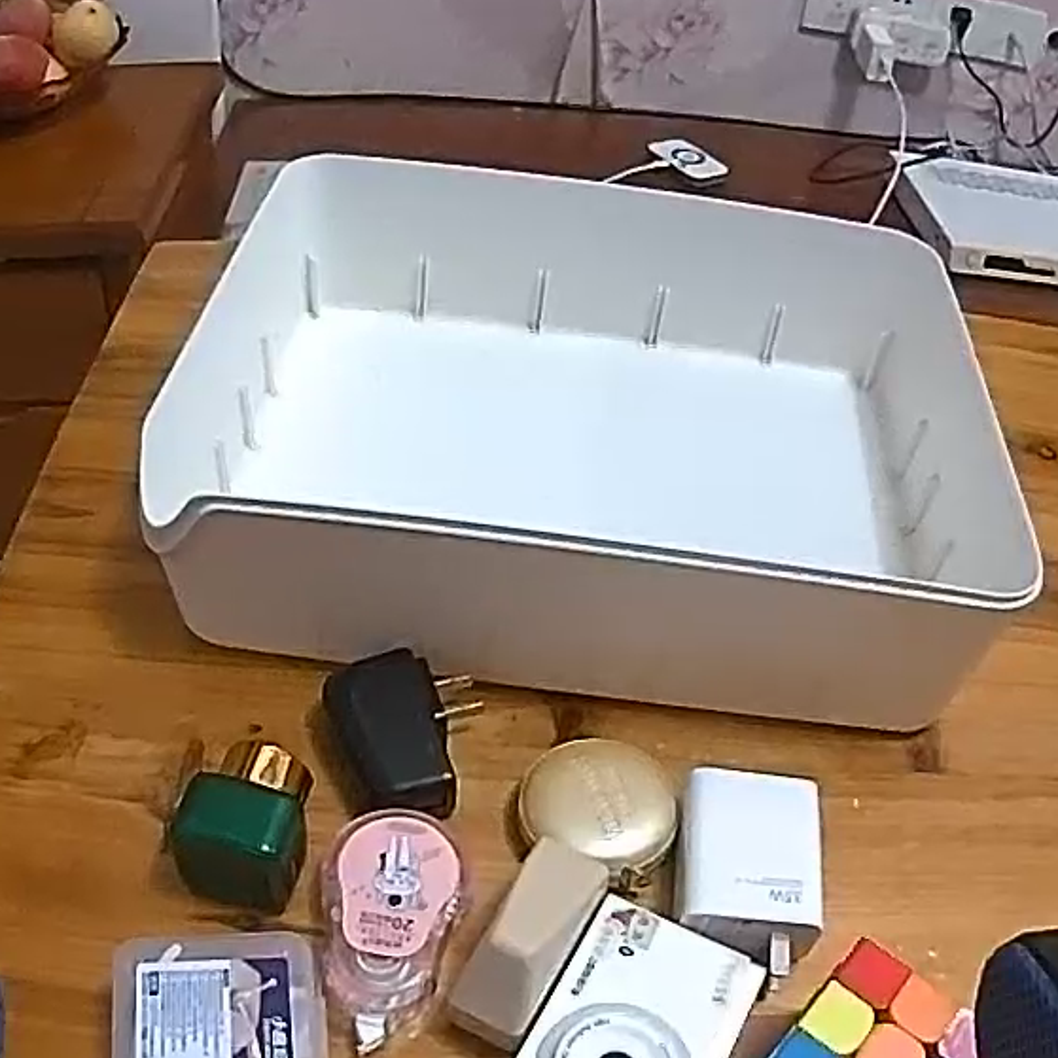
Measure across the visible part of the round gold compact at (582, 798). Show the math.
Actual size: about 5.3 cm
Edges: (526, 773), (675, 839)
Size in pixels = sqrt((675 - 526)^2 + (839 - 773)^2) = 163 px
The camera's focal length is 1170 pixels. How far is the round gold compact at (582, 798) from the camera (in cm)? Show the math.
Depth = focal length * actual size / size in pixels = 1170 * 5.3 / 163 = 38.0 cm
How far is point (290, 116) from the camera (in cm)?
134.3
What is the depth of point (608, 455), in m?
0.506
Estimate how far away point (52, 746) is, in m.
0.391
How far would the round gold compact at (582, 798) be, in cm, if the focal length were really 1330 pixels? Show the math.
Depth = focal length * actual size / size in pixels = 1330 * 5.3 / 163 = 43.2 cm
